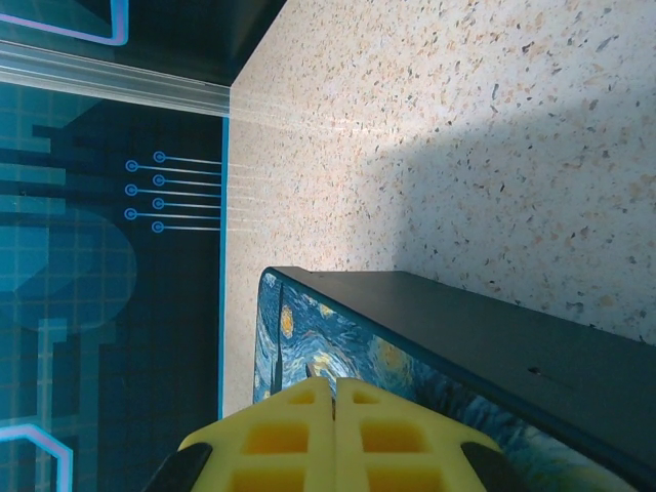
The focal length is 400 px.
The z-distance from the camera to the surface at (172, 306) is 635 millimetres.
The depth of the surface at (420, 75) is 206 millimetres.
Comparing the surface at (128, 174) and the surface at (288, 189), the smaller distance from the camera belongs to the surface at (288, 189).
